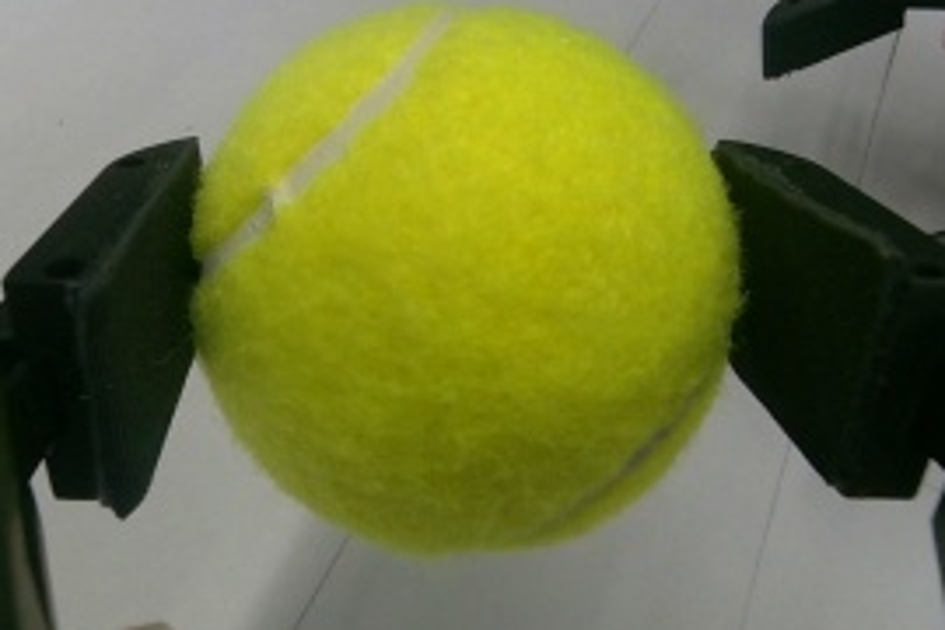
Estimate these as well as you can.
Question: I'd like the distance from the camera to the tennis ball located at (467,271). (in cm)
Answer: approx. 7.9 cm

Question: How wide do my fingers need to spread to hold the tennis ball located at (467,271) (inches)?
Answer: approx. 2.6 in

